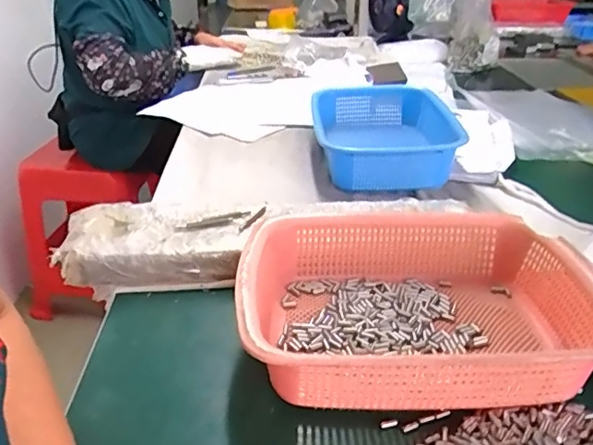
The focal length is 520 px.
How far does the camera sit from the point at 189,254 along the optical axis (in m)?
0.524

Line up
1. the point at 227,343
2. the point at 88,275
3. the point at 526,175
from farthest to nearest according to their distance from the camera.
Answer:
the point at 526,175
the point at 88,275
the point at 227,343

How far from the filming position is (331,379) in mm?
368

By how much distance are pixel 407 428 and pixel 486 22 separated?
1402 millimetres

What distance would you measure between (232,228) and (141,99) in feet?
2.485

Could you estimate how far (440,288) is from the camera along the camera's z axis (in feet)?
1.740

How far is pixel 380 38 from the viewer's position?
1.524m

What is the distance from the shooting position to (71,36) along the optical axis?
1159 mm

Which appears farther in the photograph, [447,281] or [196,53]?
[196,53]

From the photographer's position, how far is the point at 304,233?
0.522m

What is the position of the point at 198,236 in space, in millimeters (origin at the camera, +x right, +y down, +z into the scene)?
(-101, 15, 544)

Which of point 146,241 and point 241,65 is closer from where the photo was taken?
point 146,241

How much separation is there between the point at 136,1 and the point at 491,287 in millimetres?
1054

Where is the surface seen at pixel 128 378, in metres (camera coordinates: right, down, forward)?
(-0.137, 0.128, 0.425)

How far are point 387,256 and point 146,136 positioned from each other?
92.2 cm

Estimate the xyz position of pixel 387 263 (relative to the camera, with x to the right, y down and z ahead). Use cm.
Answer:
(9.6, 4.4, 54.5)

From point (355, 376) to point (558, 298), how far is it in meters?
0.220

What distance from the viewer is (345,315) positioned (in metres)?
0.481

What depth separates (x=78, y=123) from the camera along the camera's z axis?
4.436 feet

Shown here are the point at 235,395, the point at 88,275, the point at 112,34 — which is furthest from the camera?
the point at 112,34

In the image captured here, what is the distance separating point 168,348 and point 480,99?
92.7 cm

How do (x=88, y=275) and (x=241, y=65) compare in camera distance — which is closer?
(x=88, y=275)

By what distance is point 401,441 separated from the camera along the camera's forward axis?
375 mm
